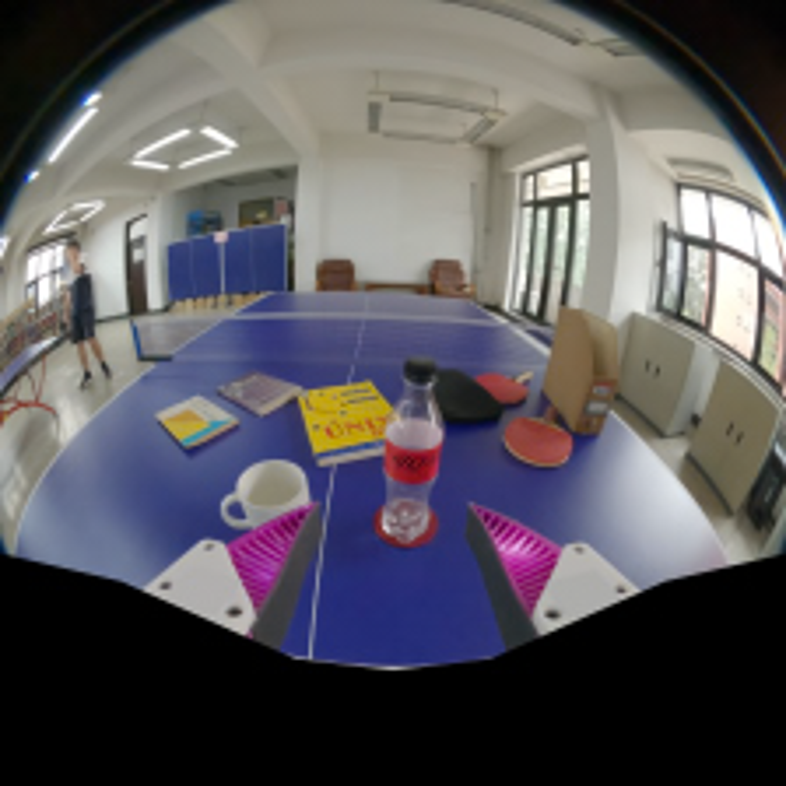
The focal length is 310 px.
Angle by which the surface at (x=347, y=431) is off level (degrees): 1
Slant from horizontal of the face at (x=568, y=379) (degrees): 89
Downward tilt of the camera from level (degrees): 27
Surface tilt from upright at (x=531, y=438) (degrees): 88
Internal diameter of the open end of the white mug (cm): 8.4
